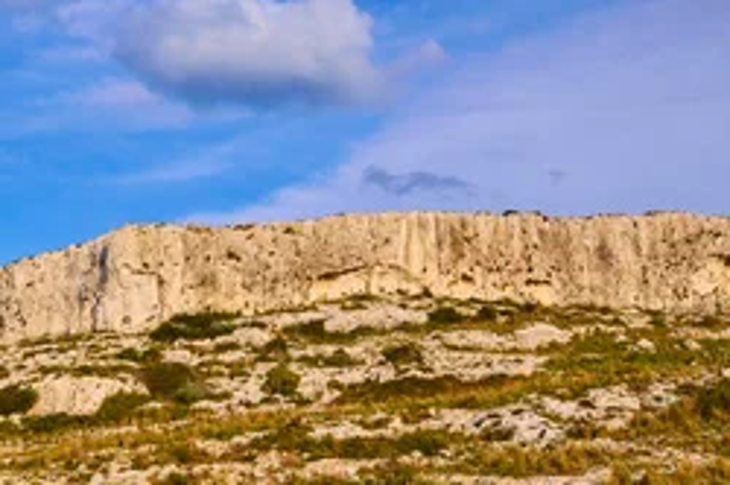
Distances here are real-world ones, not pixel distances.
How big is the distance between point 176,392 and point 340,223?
39129mm

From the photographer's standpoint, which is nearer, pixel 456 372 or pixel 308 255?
pixel 456 372

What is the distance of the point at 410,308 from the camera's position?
6782 cm

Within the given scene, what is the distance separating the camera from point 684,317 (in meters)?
70.2

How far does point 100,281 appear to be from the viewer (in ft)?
243

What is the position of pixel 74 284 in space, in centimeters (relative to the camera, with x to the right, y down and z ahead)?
(-2591, 385, 7568)

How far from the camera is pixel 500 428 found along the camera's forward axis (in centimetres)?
2433

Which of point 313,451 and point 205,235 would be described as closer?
point 313,451

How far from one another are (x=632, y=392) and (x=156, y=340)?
39.8 m

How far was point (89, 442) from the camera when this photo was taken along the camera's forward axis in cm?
2854

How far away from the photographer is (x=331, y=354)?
160 ft

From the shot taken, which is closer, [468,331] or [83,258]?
[468,331]

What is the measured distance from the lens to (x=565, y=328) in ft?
191

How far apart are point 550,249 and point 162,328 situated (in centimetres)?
3609

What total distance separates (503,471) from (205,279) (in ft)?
191

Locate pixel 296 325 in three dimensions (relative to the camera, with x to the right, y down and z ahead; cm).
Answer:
(-495, 586, 6100)

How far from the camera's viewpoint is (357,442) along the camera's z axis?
24122 millimetres

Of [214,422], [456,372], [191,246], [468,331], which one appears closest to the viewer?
[214,422]

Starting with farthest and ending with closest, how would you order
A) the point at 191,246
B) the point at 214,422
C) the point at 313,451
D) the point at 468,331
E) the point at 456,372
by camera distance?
the point at 191,246 → the point at 468,331 → the point at 456,372 → the point at 214,422 → the point at 313,451

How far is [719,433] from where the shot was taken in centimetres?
2207

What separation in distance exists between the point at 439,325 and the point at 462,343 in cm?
906

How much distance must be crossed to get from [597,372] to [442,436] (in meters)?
16.9

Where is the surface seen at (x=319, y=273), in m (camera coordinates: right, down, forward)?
(-4.26, 2.83, 77.68)
